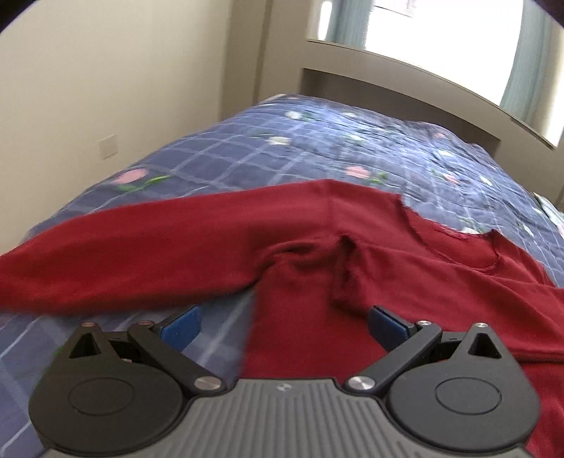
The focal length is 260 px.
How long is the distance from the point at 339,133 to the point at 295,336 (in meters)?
0.553

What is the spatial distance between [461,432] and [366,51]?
5.613ft

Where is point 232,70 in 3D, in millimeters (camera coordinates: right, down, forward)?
(-362, -1180, 1458)

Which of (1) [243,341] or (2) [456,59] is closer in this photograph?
(1) [243,341]

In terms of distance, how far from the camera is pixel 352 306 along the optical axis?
0.189 meters

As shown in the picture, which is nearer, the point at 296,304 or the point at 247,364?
the point at 247,364

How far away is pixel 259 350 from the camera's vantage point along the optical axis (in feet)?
0.523

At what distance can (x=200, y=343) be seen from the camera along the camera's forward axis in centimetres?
16.2

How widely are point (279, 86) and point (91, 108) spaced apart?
1.139m

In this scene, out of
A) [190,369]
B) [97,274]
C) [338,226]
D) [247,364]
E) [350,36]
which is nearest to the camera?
[190,369]

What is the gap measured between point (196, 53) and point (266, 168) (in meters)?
1.361

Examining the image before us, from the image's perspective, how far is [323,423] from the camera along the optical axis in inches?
1.83

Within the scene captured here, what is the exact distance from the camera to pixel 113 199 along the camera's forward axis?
0.840 ft

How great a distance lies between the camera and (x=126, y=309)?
0.168 meters

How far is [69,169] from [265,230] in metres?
1.038

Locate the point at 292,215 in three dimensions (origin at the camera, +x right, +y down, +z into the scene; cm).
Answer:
(0.6, -2.9, 25.4)

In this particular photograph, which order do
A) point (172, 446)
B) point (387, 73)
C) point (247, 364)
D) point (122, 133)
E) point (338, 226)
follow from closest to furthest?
point (172, 446), point (247, 364), point (338, 226), point (122, 133), point (387, 73)

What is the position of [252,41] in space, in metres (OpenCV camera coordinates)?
(-0.212, -1.317, 1.296)

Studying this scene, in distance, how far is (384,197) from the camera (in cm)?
33.5

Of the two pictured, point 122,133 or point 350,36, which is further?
point 350,36

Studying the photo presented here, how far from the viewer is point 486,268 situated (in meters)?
0.267

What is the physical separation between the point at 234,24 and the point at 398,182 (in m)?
1.660

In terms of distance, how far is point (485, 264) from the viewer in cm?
27.3
